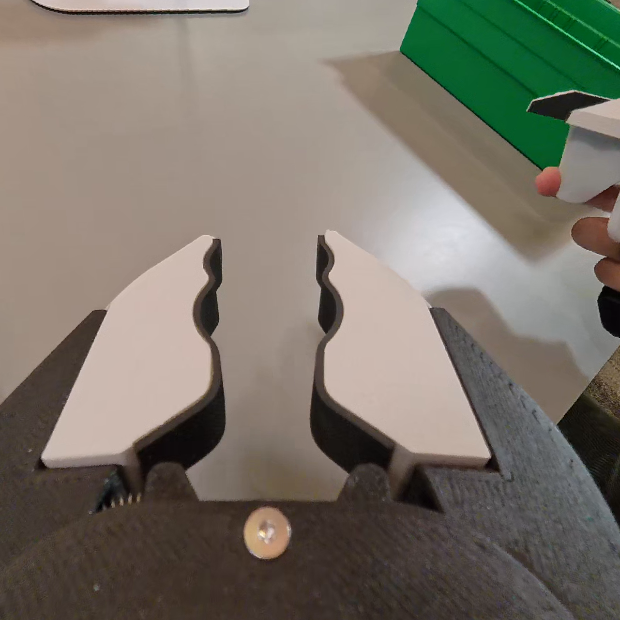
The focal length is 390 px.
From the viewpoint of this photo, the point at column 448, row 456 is 6.8 cm away.
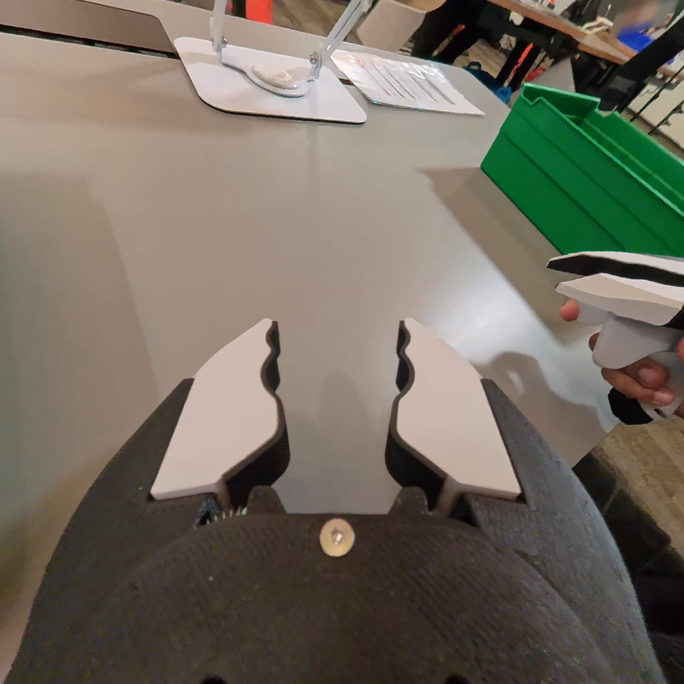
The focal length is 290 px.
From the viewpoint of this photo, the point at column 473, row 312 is 28.0 cm away.
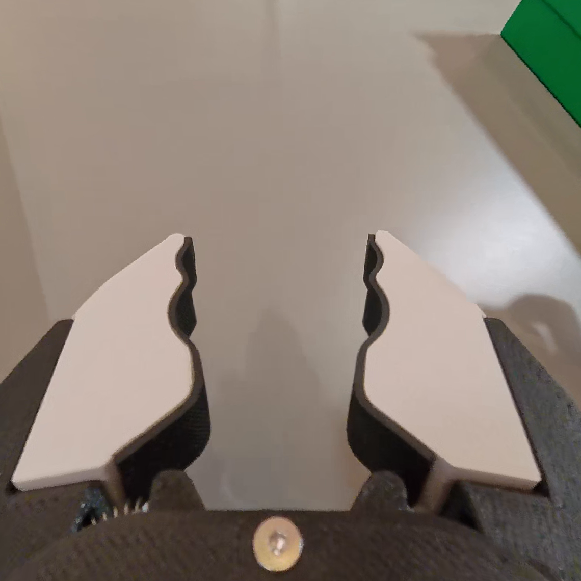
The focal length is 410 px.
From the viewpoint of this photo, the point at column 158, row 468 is 7.0 cm away.
